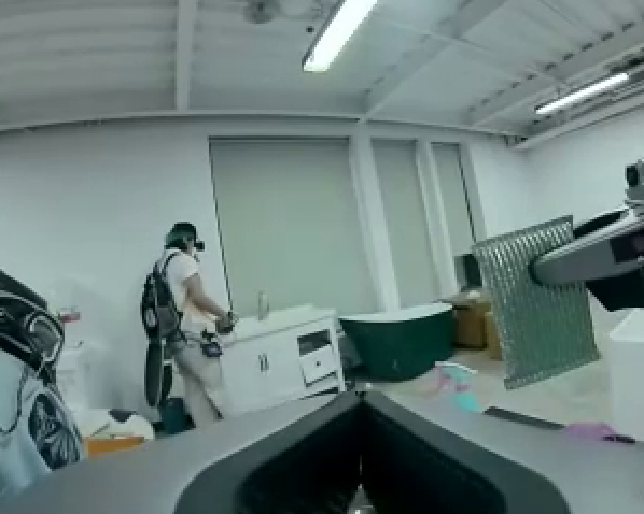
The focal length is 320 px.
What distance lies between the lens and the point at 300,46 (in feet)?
7.493

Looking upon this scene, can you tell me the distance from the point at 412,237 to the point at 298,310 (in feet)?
5.564

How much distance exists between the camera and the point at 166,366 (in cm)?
202.4

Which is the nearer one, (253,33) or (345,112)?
(253,33)

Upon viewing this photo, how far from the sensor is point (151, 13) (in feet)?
5.395

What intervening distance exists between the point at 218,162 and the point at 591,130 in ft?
17.010

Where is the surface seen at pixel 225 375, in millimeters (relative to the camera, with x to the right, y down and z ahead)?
(-715, 872, 2309)

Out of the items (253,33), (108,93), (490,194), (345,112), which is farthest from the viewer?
(490,194)

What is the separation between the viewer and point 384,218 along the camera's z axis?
358.3 centimetres

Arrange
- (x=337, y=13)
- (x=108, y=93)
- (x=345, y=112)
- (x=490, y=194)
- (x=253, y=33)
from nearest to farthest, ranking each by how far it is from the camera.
(x=337, y=13)
(x=253, y=33)
(x=108, y=93)
(x=345, y=112)
(x=490, y=194)

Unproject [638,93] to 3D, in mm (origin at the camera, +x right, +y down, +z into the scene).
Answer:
(4096, -2086, 2772)

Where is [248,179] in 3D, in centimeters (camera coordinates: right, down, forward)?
(-73.7, -76.5, 315.1)

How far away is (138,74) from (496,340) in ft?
12.709

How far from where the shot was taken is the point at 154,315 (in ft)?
6.934

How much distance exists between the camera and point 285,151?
3323mm

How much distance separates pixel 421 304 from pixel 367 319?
3.555 ft

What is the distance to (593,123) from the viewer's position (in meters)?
3.653

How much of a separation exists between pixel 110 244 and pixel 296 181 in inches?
73.11

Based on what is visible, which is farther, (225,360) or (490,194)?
(490,194)

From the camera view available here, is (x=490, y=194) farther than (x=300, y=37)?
Yes

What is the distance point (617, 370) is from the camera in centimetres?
129.5

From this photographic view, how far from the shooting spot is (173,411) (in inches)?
95.12

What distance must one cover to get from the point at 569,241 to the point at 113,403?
3137mm
